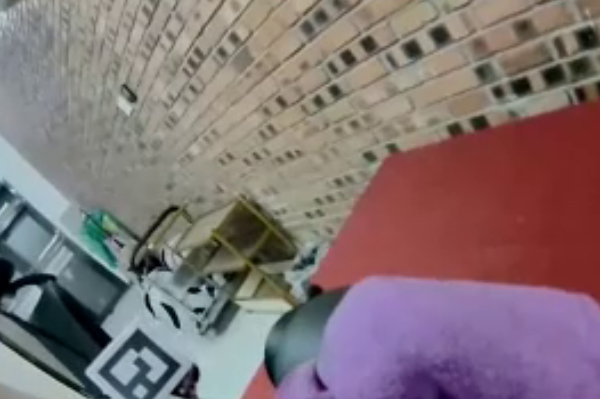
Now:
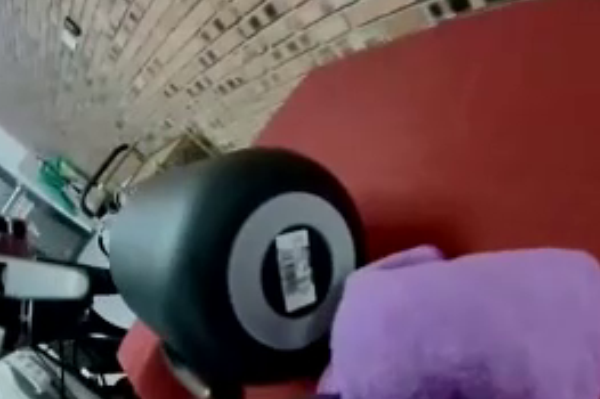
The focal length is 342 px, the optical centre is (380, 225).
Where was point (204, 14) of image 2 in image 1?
[267, 91]
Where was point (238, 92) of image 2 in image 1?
[296, 163]
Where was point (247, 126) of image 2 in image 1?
[302, 194]
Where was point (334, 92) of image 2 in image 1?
[423, 184]
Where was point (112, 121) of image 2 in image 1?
[162, 183]
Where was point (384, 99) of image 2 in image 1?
[484, 199]
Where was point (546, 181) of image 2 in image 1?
out of view
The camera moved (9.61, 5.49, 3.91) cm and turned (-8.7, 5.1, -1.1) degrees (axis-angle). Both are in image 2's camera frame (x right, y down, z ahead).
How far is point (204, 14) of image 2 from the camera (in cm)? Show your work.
In image 1: (267, 91)
Lens distortion: too large to triangulate
Depth by eye ≈ 89.8 cm
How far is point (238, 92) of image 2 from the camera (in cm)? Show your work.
In image 1: (296, 163)
Lens distortion: too large to triangulate
Depth by eye ≈ 118.5 cm
